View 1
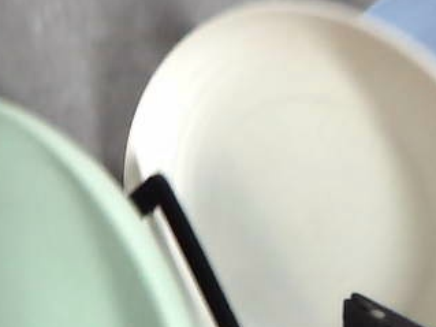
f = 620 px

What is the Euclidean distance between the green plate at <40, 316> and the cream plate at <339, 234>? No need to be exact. 0.14 m or so.
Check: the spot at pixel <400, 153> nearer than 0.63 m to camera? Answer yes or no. yes
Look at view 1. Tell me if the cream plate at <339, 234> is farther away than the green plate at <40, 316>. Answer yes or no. yes
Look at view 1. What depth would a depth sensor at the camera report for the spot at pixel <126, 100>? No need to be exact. Its depth is about 0.40 m.
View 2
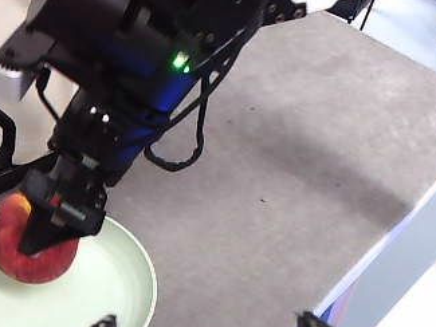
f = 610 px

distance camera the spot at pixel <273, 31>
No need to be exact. Around 1.02 m.
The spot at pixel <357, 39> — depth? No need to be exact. Roughly 1.07 m from the viewpoint.
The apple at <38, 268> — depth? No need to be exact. Around 0.49 m.
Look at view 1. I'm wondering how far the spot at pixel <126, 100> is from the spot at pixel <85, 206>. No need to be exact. About 0.21 m apart.
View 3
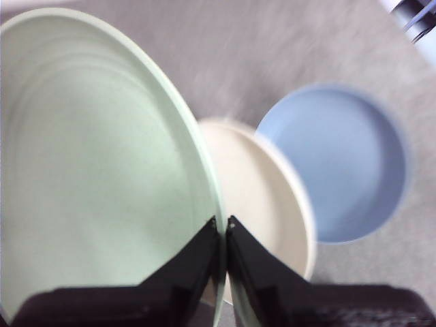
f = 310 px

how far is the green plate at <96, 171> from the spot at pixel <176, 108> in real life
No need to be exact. 0.08 m or so.
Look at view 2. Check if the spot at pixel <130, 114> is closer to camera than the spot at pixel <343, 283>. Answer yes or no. yes
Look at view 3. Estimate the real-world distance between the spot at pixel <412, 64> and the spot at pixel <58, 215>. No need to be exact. About 0.75 m apart.
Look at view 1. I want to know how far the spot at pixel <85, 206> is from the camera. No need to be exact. It's about 0.19 m away.
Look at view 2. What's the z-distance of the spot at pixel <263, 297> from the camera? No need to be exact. Around 0.59 m.
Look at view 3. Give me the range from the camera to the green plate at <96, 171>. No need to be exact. 0.17 m.
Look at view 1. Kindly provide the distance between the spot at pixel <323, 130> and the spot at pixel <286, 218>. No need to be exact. Around 0.05 m, point to point.
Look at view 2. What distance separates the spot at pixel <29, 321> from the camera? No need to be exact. About 0.51 m from the camera.
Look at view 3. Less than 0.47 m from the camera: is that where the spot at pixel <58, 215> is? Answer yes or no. yes
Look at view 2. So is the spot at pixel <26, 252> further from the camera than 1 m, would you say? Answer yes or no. no
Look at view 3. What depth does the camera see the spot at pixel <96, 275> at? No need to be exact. Roughly 0.19 m from the viewpoint.
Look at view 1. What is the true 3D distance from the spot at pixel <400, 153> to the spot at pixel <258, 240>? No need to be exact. About 0.09 m, straight-line.
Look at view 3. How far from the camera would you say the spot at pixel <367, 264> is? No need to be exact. 0.47 m or so.
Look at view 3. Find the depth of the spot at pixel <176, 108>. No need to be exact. The spot at pixel <176, 108> sits about 0.13 m away.
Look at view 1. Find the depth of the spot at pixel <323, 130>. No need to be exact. That's 0.28 m.
